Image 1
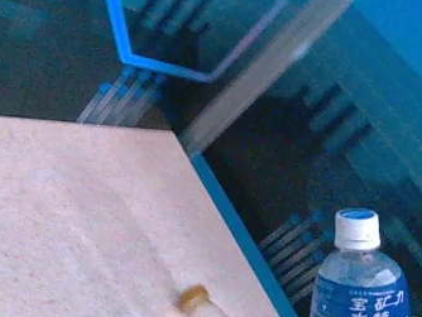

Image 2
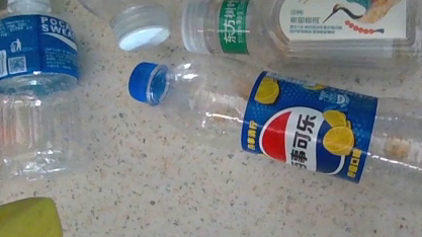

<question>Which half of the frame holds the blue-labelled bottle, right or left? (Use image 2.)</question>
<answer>right</answer>
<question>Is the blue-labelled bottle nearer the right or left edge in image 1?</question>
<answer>right</answer>
